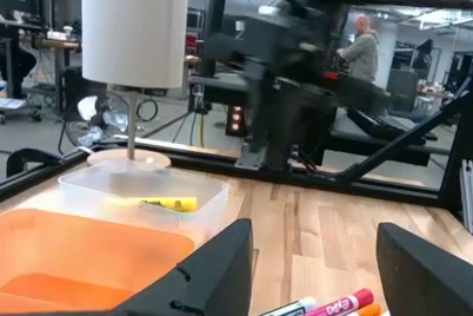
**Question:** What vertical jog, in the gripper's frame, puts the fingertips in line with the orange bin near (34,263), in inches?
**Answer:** 6.5 inches down

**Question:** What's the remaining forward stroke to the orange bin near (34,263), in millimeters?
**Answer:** 235 millimeters

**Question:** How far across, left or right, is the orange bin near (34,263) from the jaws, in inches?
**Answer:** 10.5 inches left

